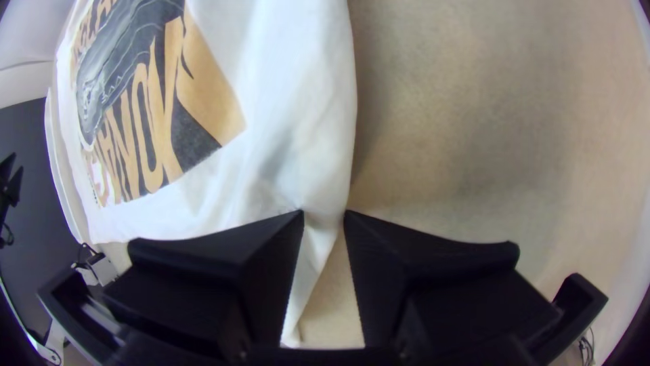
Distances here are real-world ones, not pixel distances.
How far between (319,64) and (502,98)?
9.4cm

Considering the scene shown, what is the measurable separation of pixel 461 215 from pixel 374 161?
5.9 centimetres

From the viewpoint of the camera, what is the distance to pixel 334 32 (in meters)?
0.10

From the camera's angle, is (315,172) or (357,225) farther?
(315,172)

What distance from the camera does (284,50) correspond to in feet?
0.35

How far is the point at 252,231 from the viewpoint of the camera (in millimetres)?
70

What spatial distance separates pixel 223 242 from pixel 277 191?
0.07 m

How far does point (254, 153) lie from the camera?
120mm

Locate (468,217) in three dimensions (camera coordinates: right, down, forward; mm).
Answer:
(80, 35, 108)

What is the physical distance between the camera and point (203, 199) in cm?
13.9

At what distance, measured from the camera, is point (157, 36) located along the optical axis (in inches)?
4.98

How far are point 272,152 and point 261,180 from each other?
0.02 meters

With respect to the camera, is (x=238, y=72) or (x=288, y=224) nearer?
(x=288, y=224)

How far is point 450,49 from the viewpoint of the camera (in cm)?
9.2

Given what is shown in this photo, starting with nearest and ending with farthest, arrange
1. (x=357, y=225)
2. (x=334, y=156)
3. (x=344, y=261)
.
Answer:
(x=357, y=225) → (x=334, y=156) → (x=344, y=261)

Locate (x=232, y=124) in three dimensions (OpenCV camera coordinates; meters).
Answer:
(-0.053, -0.018, 0.124)

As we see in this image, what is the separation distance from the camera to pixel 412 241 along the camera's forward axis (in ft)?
0.19

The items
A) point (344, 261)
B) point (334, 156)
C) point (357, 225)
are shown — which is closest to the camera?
point (357, 225)

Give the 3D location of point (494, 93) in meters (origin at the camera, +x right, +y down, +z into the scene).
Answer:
(0.084, -0.031, 0.091)

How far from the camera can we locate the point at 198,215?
0.473 ft

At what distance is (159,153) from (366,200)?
0.15 m

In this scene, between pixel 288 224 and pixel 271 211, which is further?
pixel 271 211

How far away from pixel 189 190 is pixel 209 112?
0.06m
